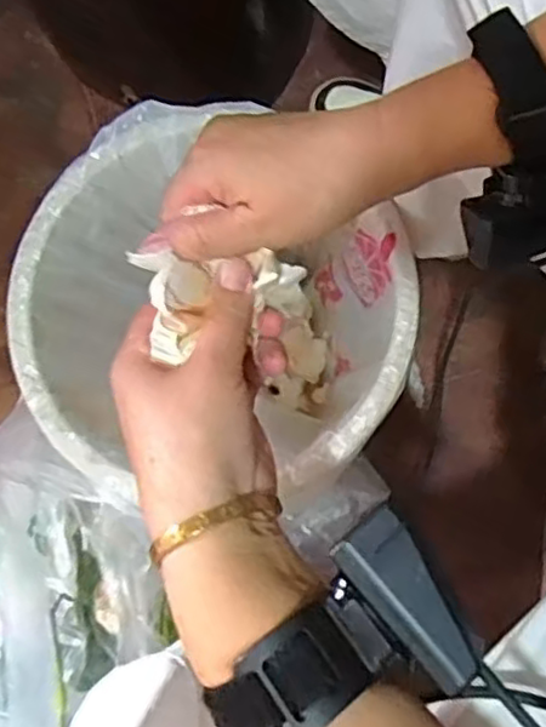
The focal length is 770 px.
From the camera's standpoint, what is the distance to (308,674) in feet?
0.917

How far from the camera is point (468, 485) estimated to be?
740 millimetres

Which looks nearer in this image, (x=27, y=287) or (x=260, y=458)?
(x=260, y=458)

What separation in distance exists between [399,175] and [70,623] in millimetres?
479

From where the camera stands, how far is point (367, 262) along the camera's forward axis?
1.825 feet

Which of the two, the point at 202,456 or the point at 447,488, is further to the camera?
the point at 447,488

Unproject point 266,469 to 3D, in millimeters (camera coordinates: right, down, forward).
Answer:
(-2, 43, 329)

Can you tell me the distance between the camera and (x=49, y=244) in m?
0.545

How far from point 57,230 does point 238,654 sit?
354 millimetres

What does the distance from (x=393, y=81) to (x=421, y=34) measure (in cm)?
4.0

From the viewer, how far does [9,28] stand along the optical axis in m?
0.817

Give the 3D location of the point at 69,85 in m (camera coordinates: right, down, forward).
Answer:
(-0.216, -0.296, 0.805)

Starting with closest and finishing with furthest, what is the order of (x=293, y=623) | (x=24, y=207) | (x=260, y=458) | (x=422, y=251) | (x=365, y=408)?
(x=293, y=623) < (x=260, y=458) < (x=365, y=408) < (x=422, y=251) < (x=24, y=207)

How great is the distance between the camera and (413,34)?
1.372ft

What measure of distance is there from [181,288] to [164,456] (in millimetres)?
71

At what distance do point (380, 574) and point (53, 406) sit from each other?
0.988 feet

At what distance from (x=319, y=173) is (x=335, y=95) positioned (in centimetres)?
48.9

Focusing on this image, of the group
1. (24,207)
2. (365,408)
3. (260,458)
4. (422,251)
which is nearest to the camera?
(260,458)

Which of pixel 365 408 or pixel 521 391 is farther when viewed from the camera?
pixel 521 391

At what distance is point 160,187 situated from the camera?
1.868ft

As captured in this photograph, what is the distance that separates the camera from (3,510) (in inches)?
23.19

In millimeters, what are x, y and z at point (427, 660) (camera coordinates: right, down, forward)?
(57, 107, 292)

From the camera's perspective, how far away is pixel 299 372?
0.676m
